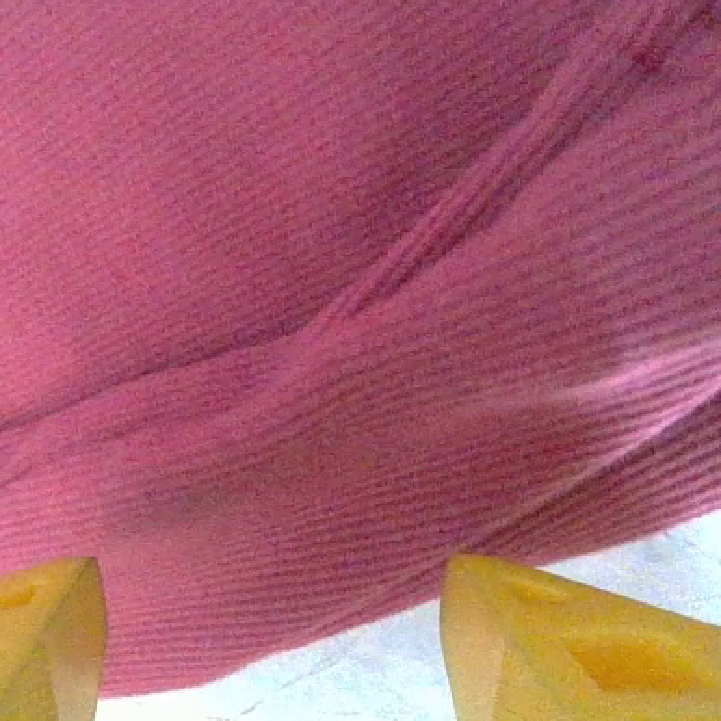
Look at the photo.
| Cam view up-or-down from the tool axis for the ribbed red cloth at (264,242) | up |
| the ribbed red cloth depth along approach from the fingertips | 0.03m |
